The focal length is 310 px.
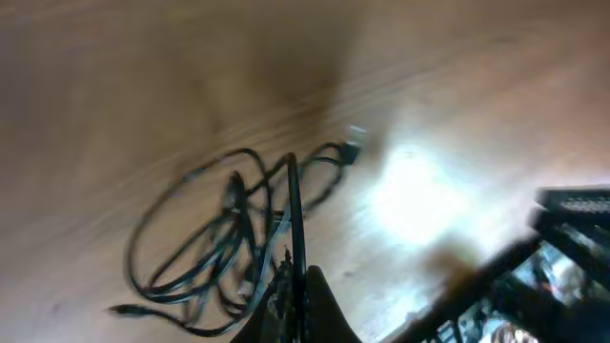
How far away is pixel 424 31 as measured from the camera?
36.3 centimetres

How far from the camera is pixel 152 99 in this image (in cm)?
26.5

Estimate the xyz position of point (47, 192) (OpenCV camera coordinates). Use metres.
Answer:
(-0.209, 0.017, 0.247)

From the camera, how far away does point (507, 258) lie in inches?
19.41

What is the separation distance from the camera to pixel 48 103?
0.781ft

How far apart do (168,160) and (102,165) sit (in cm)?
5.1

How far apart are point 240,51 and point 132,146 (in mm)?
128

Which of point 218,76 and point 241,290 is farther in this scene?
point 241,290

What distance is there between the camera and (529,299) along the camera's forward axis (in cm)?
42.9

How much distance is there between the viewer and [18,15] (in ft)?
0.735

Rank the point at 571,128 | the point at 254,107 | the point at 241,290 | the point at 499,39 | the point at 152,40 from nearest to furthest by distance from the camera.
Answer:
the point at 152,40, the point at 254,107, the point at 241,290, the point at 499,39, the point at 571,128

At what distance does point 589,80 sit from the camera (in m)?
0.504

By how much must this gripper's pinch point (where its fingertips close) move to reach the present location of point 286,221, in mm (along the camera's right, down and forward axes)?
(-20, 19, 236)

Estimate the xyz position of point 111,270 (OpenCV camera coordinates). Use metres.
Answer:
(-0.173, 0.088, 0.274)

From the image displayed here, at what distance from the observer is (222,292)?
1.043 feet

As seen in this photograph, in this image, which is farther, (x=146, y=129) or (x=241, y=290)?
(x=241, y=290)

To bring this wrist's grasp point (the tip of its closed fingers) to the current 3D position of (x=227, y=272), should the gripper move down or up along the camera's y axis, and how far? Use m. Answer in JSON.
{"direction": "down", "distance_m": 0.070}

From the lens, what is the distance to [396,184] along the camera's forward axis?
1.253 feet

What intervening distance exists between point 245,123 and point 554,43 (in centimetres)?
47.8

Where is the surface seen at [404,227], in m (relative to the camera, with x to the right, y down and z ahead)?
(0.127, 0.071, 0.399)

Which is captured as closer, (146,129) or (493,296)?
(146,129)

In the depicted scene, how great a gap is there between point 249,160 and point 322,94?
103 millimetres

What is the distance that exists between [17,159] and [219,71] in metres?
0.172

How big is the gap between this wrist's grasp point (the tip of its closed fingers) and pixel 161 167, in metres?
0.225

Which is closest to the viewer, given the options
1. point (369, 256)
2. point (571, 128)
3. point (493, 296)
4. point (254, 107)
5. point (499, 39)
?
point (254, 107)

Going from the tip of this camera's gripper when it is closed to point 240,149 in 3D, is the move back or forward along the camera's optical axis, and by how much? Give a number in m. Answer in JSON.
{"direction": "forward", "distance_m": 0.206}

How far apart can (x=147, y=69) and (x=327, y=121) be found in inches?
6.94
